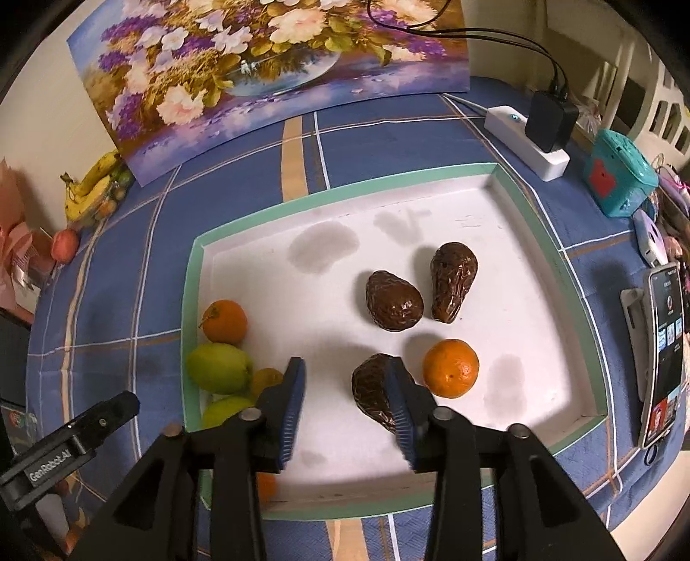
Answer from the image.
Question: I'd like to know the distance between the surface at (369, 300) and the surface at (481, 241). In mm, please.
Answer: 110mm

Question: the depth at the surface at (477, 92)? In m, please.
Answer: 0.295m

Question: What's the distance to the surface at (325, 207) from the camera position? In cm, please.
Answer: 21.6cm

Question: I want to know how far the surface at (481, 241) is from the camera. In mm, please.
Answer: 193mm

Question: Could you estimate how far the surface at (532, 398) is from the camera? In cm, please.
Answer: 14.1cm

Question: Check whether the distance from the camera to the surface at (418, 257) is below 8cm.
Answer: no

